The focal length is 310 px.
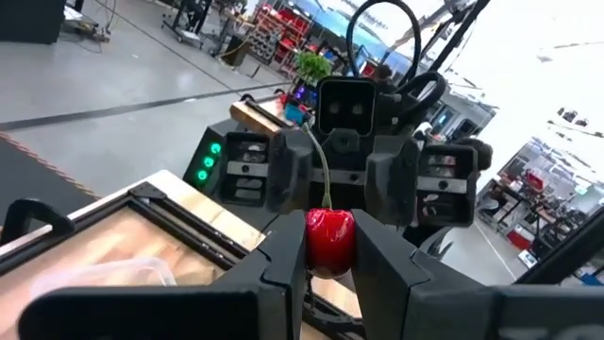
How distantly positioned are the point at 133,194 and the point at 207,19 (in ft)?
20.458

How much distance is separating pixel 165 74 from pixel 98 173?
2462mm

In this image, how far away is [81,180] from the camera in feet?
5.832

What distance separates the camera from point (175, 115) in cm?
316.1

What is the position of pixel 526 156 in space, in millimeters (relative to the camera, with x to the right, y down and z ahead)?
(3784, -279, 5154)

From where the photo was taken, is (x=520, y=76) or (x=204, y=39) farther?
(x=204, y=39)

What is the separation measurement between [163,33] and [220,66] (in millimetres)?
1066

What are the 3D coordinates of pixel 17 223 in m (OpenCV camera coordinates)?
(-0.455, 0.081, 0.481)

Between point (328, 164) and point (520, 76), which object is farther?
point (520, 76)

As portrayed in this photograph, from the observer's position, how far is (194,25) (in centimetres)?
560.4

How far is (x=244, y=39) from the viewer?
18.297 feet

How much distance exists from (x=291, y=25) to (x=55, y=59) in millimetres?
3611

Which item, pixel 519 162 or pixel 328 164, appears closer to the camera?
pixel 328 164

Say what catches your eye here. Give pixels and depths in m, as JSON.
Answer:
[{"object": "red cherry", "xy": [329, 240], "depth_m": 0.094}]

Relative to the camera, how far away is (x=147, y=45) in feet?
14.492

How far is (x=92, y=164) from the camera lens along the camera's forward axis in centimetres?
193.5

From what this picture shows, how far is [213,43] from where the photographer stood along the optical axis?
19.029 ft

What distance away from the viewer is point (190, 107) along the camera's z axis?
352.5 centimetres
